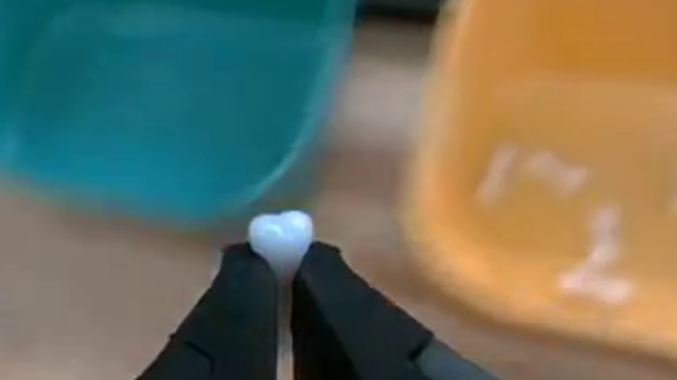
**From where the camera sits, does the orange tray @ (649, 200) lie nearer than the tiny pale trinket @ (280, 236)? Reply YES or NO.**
NO

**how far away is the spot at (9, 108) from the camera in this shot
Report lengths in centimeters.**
Approximately 37.4 centimeters.

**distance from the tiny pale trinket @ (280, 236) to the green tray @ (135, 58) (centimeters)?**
About 31.2 centimeters.

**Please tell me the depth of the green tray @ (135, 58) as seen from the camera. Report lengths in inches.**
It's about 15.2 inches away.

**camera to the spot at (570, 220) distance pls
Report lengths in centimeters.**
It's about 32.2 centimeters away.

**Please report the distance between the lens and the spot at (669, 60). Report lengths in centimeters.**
Close to 31.6 centimeters.

